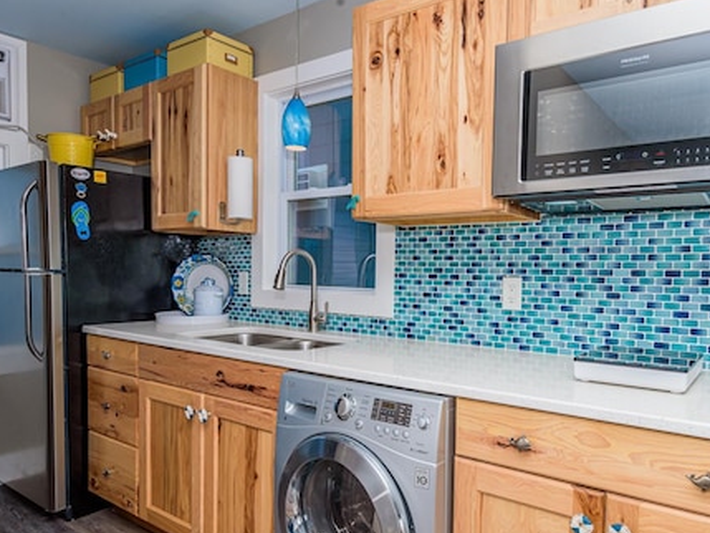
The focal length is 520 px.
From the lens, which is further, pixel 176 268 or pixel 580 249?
pixel 176 268

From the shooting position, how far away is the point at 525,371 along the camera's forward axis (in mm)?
1493

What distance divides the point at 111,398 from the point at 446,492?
71.5 inches

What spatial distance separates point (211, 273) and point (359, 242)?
0.97m

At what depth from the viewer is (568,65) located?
140 centimetres

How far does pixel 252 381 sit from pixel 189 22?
2.04 m

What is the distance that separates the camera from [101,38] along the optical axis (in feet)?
10.4

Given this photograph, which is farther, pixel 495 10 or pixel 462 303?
pixel 462 303

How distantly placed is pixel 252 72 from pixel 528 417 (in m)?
2.40

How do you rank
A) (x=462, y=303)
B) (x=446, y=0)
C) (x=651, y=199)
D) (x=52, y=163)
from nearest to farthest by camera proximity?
1. (x=651, y=199)
2. (x=446, y=0)
3. (x=462, y=303)
4. (x=52, y=163)

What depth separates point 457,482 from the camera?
133 centimetres

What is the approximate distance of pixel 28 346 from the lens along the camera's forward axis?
8.82ft

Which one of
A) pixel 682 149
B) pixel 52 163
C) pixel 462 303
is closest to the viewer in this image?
pixel 682 149

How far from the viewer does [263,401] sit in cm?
183

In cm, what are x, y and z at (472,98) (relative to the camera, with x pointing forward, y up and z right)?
(164, 53, 38)

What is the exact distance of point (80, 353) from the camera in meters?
2.72

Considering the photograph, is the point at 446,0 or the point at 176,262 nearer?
the point at 446,0

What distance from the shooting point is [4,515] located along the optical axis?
8.94 feet

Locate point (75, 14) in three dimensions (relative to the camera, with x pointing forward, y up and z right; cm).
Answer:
(289, 127, -139)

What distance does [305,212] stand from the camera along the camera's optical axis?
2.80m

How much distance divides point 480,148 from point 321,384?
2.90ft

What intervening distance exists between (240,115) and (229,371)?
145 centimetres

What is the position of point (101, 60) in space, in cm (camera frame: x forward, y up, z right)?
(351, 127, -154)
